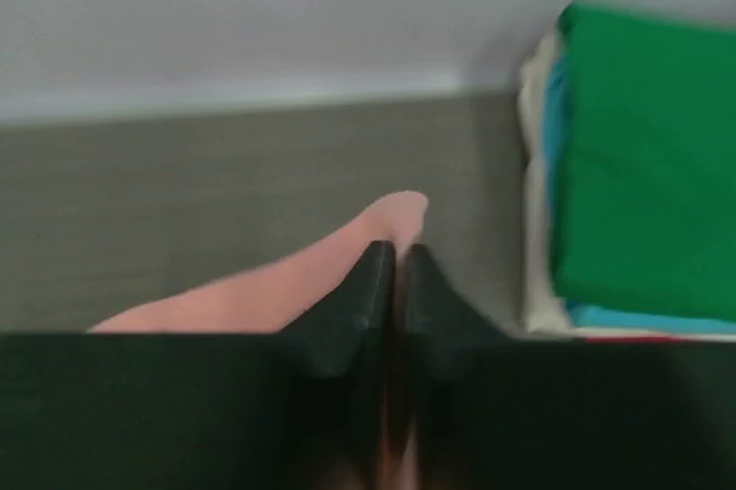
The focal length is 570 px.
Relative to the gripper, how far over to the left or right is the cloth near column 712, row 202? Right by 17.5 cm
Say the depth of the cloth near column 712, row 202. 31.5 cm
